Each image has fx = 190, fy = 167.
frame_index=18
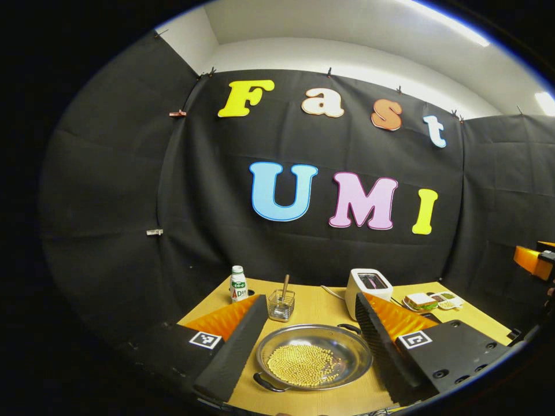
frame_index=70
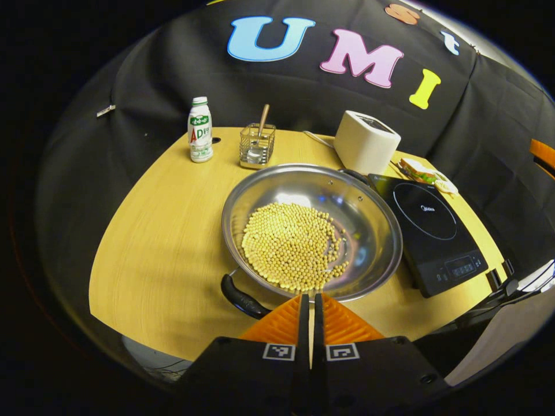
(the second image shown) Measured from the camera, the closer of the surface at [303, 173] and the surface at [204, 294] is the surface at [204, 294].
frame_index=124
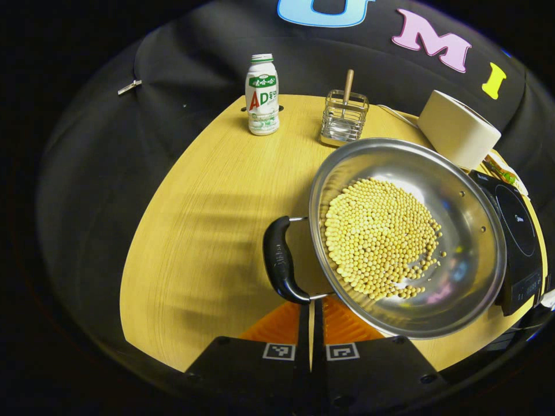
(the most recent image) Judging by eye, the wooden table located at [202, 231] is 23 cm from the camera.
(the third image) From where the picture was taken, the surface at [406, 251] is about 19 cm away.
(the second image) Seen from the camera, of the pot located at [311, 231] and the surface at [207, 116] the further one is the surface at [207, 116].
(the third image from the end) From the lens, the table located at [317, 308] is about 62 cm away.
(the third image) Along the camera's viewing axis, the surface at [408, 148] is 21 cm out.
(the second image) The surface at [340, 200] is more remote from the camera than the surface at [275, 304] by 13 cm.
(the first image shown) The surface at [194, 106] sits 94 cm from the camera.
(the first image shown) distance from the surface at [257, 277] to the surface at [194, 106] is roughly 124 cm
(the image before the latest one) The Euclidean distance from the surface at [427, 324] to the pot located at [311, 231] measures 30 cm.
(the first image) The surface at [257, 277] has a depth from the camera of 94 cm.
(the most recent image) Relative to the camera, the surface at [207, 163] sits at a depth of 31 cm.
